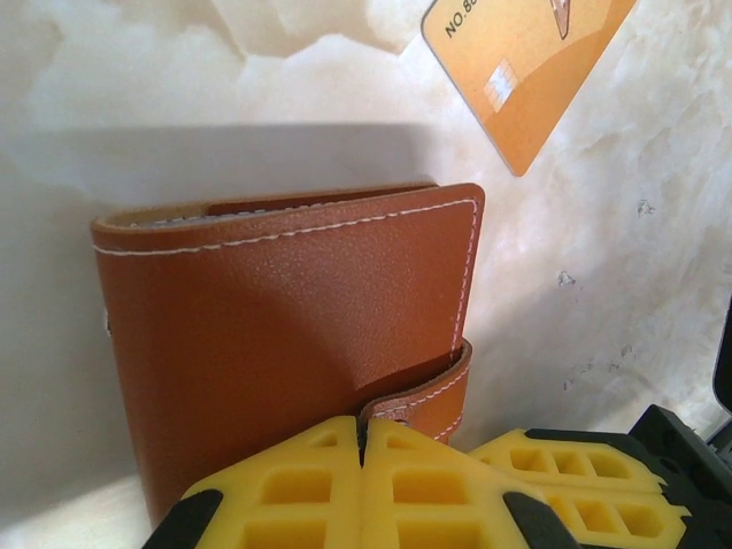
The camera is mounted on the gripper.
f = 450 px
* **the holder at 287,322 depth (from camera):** 2.9 inches
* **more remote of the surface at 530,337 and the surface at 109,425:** The surface at 530,337
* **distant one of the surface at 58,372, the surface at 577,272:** The surface at 577,272
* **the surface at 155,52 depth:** 2.8 inches
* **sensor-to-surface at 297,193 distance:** 3.6 inches
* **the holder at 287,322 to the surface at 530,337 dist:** 4.4 inches
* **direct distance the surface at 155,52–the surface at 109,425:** 2.6 inches
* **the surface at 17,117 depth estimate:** 2.5 inches
